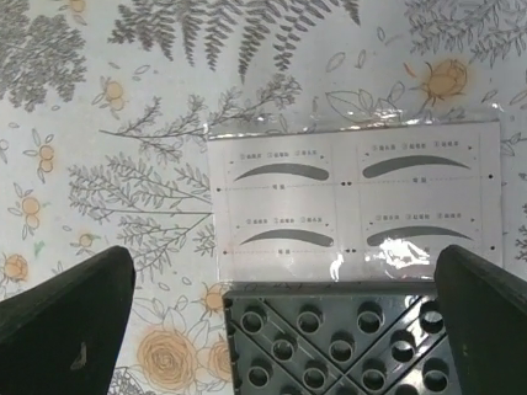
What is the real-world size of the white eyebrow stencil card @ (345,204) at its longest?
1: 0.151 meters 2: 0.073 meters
1
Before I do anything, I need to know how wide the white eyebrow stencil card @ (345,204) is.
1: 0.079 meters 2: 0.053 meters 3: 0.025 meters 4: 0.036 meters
1
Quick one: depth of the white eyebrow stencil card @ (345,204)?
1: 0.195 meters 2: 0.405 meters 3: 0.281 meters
3
